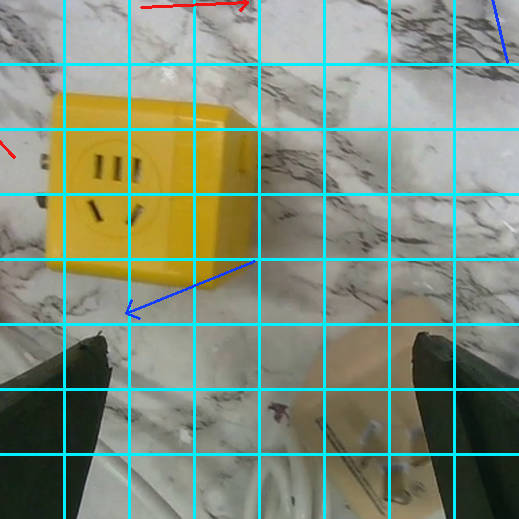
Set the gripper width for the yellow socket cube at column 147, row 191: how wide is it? 3.0 inches
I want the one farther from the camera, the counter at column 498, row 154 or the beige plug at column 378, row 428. the counter
